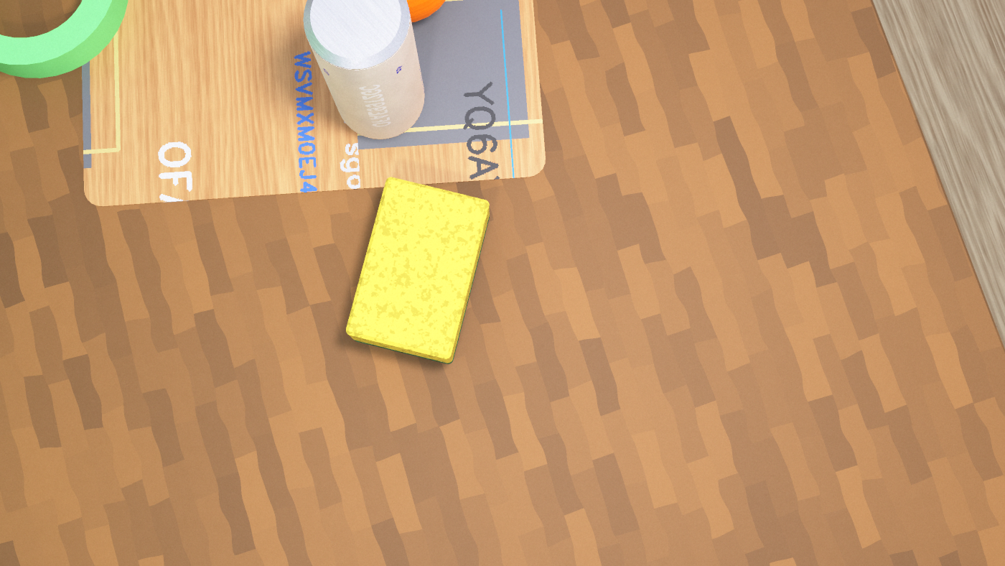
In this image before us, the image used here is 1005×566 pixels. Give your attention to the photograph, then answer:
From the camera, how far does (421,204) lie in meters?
0.679

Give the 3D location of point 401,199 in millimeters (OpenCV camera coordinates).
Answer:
(-57, -47, 679)

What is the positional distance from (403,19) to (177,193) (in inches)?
8.04

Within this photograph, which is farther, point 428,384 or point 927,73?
point 927,73

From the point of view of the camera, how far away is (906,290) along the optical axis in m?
0.709

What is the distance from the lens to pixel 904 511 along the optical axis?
2.261 ft

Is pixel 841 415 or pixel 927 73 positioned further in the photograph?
pixel 927 73

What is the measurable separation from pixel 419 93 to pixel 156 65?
0.168 meters

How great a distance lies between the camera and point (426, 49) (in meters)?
0.730

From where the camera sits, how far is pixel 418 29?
2.402 feet

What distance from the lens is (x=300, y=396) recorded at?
27.46 inches

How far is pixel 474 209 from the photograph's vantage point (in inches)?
26.72

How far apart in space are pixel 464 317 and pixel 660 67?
0.639 feet

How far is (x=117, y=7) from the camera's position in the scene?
2.358 feet

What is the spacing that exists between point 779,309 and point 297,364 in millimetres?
286

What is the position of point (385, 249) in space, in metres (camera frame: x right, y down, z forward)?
(-0.066, -0.019, 0.675)

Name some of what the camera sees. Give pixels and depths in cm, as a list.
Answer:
- sponge (418, 270): 67.3 cm
